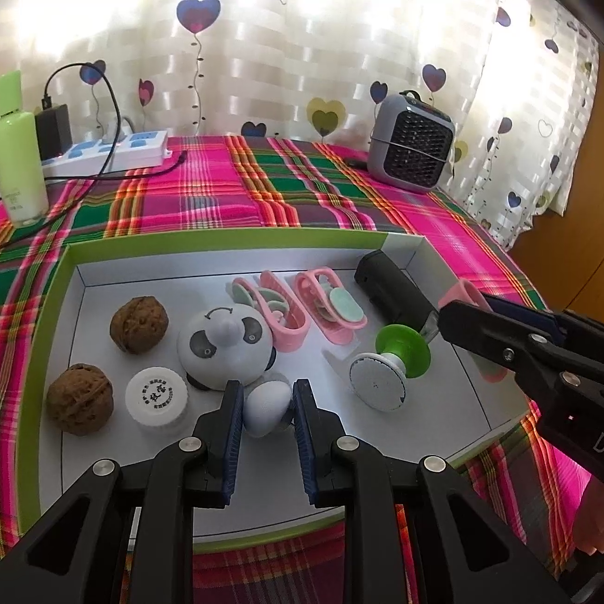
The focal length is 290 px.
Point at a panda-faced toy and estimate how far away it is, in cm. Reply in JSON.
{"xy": [223, 346], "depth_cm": 12.3}
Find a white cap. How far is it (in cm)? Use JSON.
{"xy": [156, 397], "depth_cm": 10.3}
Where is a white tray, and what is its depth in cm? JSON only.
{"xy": [429, 427], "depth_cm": 13.0}
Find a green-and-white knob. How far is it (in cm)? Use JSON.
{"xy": [387, 369], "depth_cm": 11.4}
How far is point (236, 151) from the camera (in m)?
0.331
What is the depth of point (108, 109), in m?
0.323
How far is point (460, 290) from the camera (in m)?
0.106
